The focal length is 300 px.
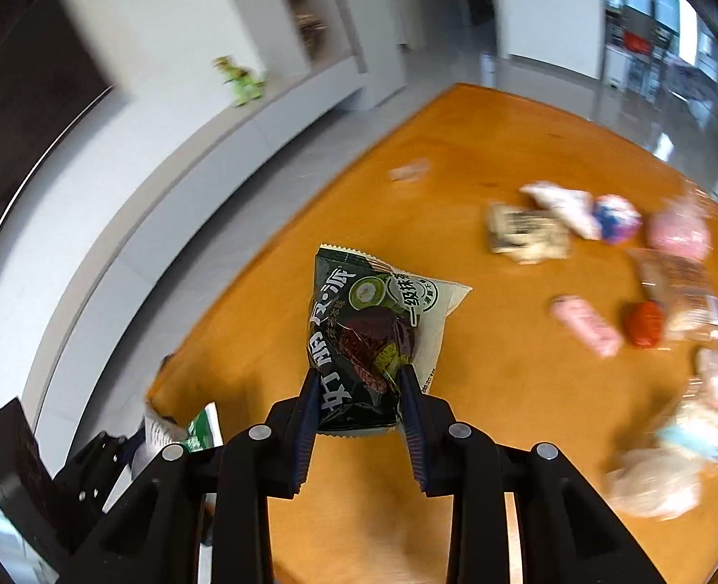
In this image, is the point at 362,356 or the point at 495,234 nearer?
the point at 362,356

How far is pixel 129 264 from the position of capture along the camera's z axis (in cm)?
68.8

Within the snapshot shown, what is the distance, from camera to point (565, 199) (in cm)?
23.5

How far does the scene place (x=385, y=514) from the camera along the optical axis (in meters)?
0.165

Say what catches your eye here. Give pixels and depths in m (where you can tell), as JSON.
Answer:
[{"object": "clear printed food bag", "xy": [683, 290]}, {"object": "pale side panel", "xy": [433, 324], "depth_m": 0.136}, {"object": "blue-and-white ball-shaped wrapper", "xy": [615, 217]}, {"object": "small pale scrap", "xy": [411, 171], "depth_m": 0.334}, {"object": "pink oblong packet", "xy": [586, 326], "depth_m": 0.190}, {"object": "red round wrapped sweet", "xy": [644, 325]}]

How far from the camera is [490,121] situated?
1.193 ft

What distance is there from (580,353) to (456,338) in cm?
10.9

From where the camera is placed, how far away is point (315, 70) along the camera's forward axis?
3.038 feet

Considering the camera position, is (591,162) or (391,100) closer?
(591,162)

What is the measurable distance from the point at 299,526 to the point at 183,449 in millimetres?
176

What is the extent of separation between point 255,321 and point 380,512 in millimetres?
205

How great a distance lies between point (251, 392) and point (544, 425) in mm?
242

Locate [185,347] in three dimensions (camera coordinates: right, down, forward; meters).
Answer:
(-0.193, 0.060, 0.284)

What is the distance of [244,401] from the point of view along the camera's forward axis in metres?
0.236

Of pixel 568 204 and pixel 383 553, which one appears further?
pixel 568 204

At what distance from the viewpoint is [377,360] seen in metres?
0.115

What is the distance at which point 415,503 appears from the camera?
0.165m

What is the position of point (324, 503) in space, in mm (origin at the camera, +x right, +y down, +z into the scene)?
(-26, 157, 178)
